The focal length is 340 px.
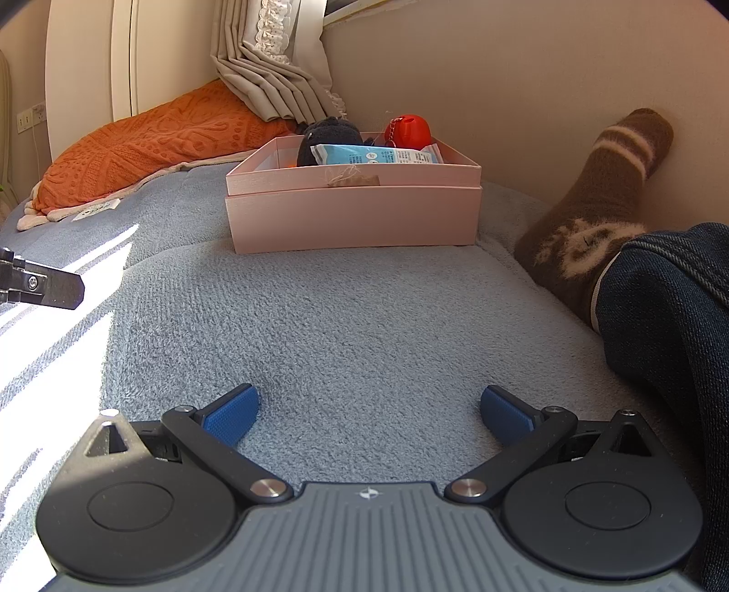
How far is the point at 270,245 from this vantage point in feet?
0.854

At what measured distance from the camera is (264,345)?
17.1cm

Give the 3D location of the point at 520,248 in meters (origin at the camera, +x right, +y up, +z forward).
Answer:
(0.128, 0.049, 0.263)

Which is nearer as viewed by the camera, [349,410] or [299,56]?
[349,410]

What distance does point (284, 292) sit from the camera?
21.3cm

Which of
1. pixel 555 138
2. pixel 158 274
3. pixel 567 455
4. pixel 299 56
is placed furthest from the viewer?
pixel 299 56

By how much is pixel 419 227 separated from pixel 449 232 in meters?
0.025

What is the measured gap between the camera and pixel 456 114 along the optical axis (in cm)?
41.3

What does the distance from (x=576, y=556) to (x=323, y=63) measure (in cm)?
89.4

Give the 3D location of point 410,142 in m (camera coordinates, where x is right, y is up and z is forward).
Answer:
(0.045, 0.177, 0.334)

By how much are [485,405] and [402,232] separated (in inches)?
6.56

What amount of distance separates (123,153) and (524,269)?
703mm

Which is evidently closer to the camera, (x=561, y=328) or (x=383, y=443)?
(x=383, y=443)

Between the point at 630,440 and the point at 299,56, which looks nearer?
the point at 630,440

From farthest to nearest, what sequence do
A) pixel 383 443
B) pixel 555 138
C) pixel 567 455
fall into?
pixel 555 138, pixel 383 443, pixel 567 455

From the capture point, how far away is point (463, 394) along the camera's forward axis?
146 millimetres

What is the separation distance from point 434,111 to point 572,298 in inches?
15.12

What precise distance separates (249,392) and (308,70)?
0.807 metres

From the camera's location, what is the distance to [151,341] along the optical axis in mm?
174

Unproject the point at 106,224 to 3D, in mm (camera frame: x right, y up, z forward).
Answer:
(-360, 114, 357)

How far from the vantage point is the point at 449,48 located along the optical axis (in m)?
0.371

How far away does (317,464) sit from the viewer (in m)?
0.117

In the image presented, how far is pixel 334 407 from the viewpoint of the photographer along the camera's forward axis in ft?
0.459
